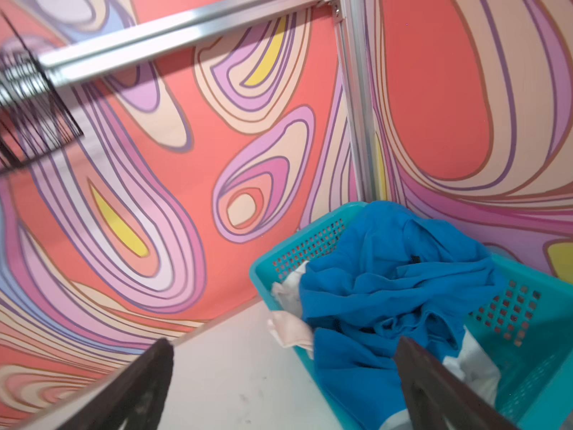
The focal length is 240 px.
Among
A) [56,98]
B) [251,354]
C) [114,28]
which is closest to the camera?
[56,98]

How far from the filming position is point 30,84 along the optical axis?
27.8cm

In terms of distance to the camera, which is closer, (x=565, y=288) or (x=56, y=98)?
(x=565, y=288)

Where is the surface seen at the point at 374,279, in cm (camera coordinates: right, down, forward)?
(10.7, 7.5, 29.9)

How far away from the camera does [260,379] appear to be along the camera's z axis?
0.37 metres

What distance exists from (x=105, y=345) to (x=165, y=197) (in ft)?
1.03

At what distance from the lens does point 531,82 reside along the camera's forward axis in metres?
0.22

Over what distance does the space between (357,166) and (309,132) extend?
0.423 ft

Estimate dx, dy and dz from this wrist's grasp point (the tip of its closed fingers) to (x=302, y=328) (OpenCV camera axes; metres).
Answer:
(0.022, 0.079, 0.201)

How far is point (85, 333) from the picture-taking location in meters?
0.45

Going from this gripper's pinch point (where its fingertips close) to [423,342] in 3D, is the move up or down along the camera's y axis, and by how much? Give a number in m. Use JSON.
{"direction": "down", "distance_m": 0.076}

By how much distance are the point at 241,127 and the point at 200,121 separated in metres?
0.07

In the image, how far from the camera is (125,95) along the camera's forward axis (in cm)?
34.7

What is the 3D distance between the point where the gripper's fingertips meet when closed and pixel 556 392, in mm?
248

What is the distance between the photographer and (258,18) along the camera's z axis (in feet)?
1.09

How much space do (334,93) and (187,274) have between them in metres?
0.43

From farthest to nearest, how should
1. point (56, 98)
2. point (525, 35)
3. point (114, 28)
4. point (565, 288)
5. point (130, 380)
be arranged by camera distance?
1. point (114, 28)
2. point (56, 98)
3. point (565, 288)
4. point (525, 35)
5. point (130, 380)

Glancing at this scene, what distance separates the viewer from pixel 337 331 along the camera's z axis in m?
0.30

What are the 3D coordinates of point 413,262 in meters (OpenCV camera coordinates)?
(0.182, 0.064, 0.348)

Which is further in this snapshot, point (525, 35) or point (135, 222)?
point (135, 222)

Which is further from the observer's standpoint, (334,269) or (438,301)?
(334,269)

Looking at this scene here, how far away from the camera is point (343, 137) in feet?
1.57

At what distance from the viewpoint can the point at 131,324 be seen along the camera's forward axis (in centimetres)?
47.3

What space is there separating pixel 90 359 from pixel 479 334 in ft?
2.21

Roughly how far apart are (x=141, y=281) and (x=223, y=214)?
0.634ft

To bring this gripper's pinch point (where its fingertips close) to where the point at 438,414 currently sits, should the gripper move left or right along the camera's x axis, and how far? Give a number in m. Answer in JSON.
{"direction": "right", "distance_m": 0.052}

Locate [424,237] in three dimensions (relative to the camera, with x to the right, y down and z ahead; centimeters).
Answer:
(20.2, 3.1, 35.8)
